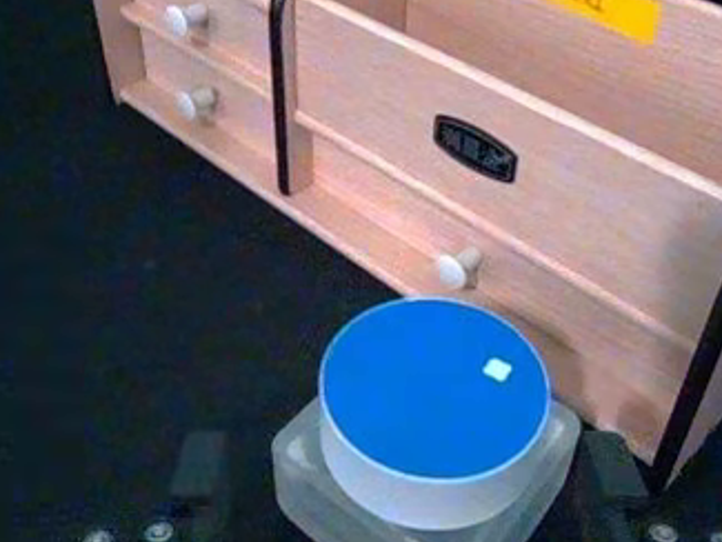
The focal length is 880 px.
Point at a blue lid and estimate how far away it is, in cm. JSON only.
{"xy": [436, 387], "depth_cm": 20.2}
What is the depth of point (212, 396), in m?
0.27
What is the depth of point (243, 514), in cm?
23.7
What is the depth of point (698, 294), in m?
0.22
